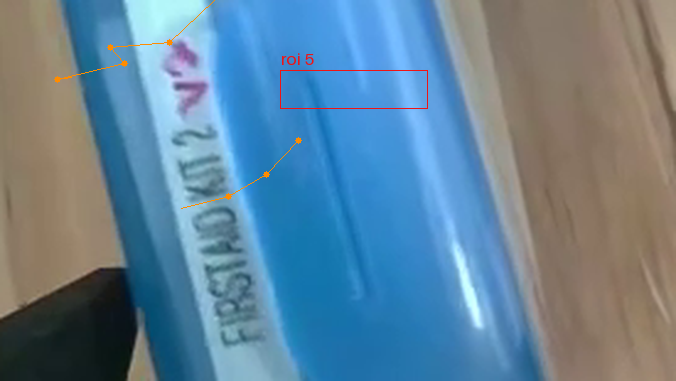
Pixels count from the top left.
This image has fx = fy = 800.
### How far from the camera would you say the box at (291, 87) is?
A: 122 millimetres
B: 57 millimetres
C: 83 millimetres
C

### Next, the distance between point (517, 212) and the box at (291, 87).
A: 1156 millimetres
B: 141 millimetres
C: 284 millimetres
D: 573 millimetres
B

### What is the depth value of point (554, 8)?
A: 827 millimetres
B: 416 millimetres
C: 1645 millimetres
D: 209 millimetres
D

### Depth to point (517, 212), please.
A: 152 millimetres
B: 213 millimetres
B

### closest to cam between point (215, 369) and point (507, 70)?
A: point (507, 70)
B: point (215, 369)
B

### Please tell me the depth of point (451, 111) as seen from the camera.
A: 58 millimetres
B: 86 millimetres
B

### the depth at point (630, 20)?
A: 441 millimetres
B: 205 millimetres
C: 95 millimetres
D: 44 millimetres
B

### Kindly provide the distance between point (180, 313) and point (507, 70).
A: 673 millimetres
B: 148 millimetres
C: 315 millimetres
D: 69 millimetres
B

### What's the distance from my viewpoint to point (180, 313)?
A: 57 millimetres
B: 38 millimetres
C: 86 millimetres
C

